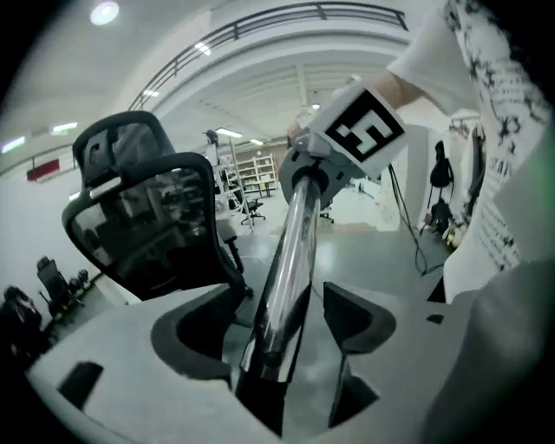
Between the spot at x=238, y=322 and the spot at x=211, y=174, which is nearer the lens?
spot at x=211, y=174
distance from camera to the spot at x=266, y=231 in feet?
9.1
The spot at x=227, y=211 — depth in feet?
6.6
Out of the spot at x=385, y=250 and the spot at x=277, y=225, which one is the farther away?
spot at x=277, y=225
